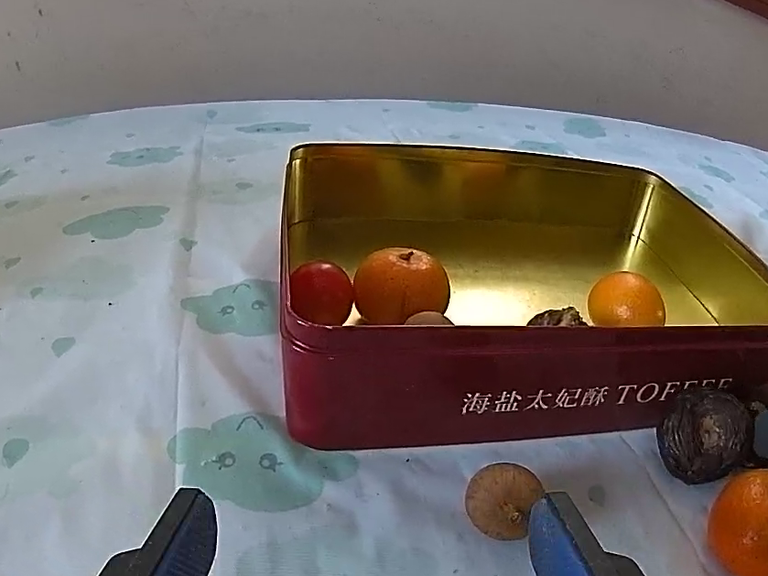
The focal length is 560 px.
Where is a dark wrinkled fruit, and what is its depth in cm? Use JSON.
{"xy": [706, 435], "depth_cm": 18.3}
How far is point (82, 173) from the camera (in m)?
0.394
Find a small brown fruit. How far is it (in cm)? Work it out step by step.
Location: (502, 493)
Endpoints: (486, 534), (516, 464)
Span in the image = √((516 - 486)² + (534 - 464)²) = 76 px
Real span ≈ 2.3 cm
Depth = focal length · real span / span in the image = 560 · 2.3 / 76 = 16.9 cm
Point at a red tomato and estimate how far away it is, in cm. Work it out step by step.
Location: (319, 290)
Endpoints: (289, 293), (352, 293)
Span in the image = 352 - 289 = 63 px
Real span ≈ 2.7 cm
Depth = focal length · real span / span in the image = 560 · 2.7 / 63 = 24.0 cm
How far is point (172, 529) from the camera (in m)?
0.096
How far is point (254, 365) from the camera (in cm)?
22.9
